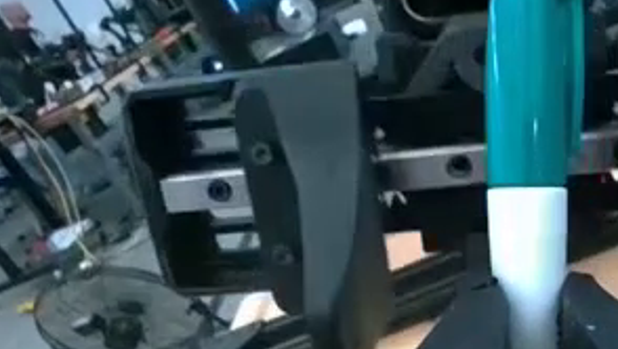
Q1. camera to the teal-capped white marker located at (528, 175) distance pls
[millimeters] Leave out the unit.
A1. 94

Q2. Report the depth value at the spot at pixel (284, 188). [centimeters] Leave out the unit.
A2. 16.3

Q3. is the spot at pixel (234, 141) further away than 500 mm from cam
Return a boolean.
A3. false

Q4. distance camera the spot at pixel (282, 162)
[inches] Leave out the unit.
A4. 6.4

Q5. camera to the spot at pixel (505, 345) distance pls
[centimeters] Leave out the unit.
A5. 7.7

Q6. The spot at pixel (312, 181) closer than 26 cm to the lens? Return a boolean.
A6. true

